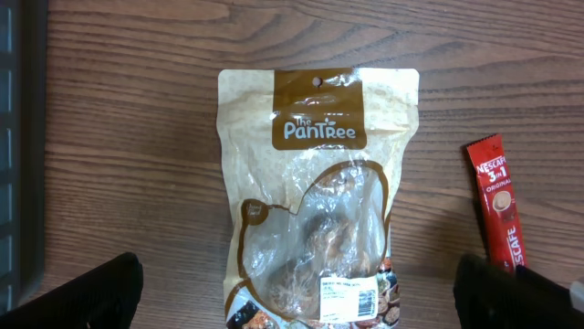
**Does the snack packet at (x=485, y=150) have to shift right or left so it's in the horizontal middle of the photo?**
left

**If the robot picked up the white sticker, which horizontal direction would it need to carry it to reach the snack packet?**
right

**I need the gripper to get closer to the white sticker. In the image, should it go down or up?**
down

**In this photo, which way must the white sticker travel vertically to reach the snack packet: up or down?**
up

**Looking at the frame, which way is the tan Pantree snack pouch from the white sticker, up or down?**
up

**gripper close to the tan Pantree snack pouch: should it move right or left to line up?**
right

